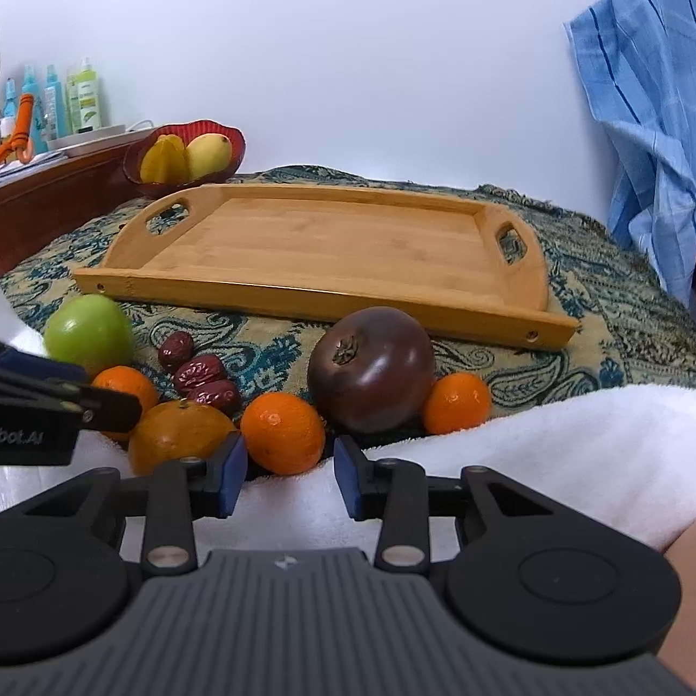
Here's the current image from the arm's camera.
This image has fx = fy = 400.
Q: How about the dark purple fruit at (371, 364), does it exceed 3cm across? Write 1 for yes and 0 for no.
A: 1
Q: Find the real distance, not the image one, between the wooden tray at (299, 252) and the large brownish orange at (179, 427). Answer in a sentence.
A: Between the wooden tray at (299, 252) and the large brownish orange at (179, 427), the distance is 21.1cm.
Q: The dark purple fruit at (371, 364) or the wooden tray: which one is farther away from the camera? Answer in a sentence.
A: Between the wooden tray and the dark purple fruit at (371, 364), the one that lies farther from the camera is the wooden tray.
